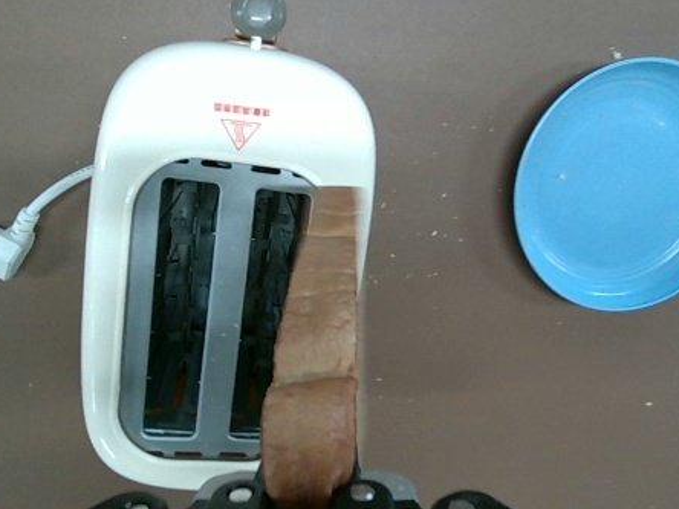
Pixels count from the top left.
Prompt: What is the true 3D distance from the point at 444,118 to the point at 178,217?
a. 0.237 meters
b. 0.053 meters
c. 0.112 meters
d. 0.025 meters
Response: a

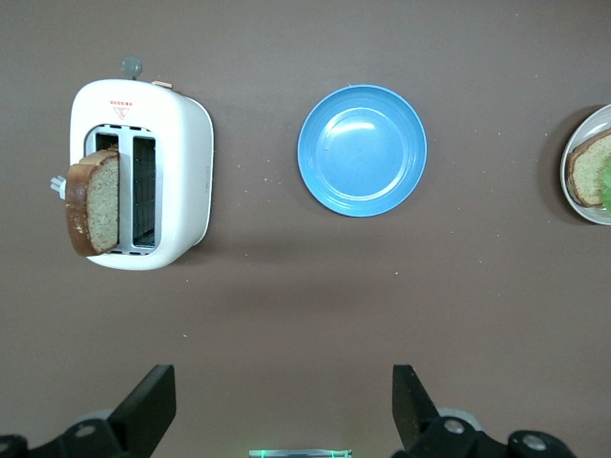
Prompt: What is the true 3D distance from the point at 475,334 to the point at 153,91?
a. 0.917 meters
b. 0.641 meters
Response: b

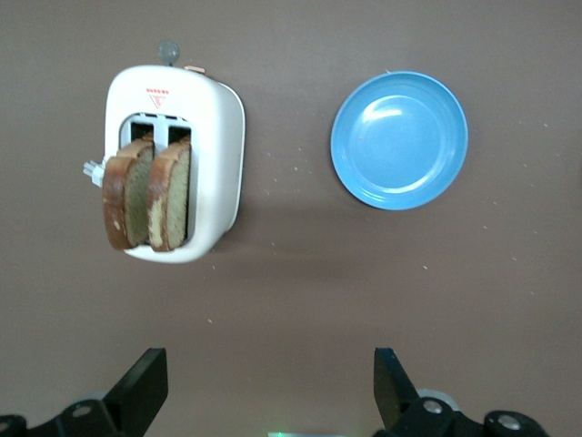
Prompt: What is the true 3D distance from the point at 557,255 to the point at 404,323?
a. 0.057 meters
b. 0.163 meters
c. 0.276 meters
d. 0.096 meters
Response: c

